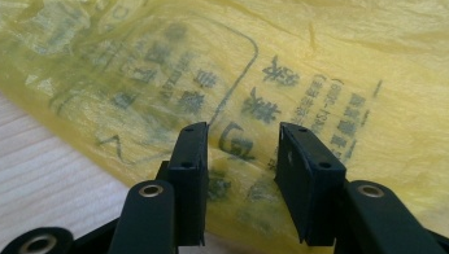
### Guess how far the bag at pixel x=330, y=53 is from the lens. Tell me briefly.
The bag at pixel x=330, y=53 sits about 0.132m away.

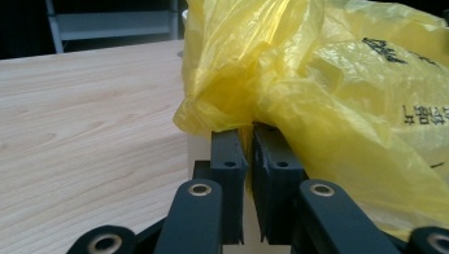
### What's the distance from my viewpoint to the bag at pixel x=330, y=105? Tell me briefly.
Its depth is about 0.089m.

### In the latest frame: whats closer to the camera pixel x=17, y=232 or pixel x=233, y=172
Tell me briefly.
Pixel x=233, y=172, I think.

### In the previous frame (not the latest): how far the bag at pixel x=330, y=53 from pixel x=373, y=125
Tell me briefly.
0.044m or so.

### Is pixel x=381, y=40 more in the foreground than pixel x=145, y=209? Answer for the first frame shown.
no

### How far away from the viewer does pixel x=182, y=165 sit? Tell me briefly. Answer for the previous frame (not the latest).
0.076m.

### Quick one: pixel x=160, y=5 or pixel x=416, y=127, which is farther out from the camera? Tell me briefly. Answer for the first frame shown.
That would be pixel x=160, y=5.

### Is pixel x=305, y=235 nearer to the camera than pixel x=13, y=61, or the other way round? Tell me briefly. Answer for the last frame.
Pixel x=305, y=235 is in front.

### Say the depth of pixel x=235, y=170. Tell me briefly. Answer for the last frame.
Somewhere near 0.076m.

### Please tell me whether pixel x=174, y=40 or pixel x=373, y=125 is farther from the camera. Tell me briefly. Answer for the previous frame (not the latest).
I'd go with pixel x=174, y=40.

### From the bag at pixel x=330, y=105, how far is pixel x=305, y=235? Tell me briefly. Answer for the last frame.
Best guess: 0.041m.

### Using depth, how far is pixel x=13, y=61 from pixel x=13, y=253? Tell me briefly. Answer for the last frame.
Just about 0.351m.

